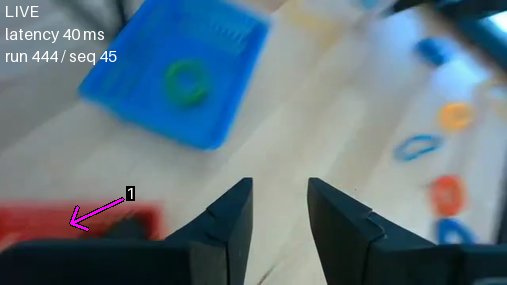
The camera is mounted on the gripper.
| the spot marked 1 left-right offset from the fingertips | left by 14.1 cm |
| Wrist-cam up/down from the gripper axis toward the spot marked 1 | down |
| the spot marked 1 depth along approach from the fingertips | 5.4 cm |
